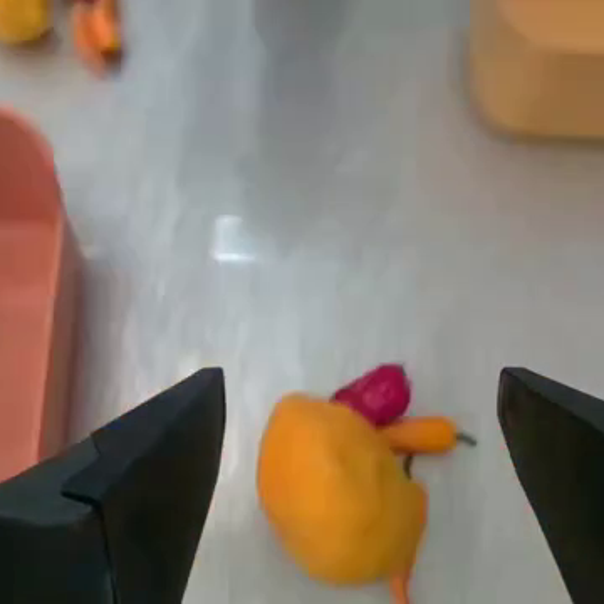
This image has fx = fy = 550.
**camera frame is x right, y forward, z up. where is the small orange chili, in mm?**
[50, 240, -57]

